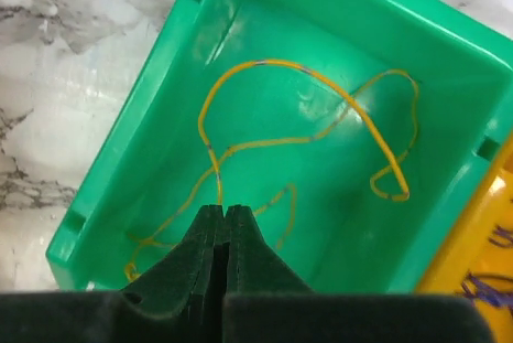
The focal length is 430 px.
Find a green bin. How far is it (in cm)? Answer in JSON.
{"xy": [144, 136], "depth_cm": 15.2}
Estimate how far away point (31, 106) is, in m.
0.23
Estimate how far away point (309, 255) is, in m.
0.23
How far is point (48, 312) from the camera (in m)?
0.03
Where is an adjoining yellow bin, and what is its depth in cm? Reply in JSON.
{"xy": [506, 179], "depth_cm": 14.5}
